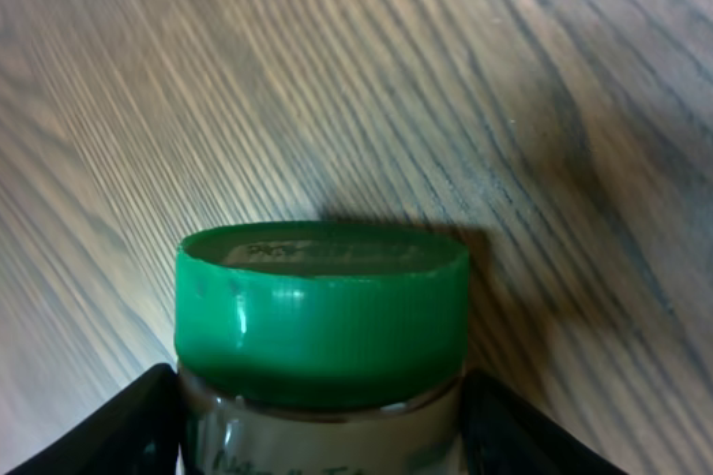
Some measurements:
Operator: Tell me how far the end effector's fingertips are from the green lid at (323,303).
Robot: 1.2 inches
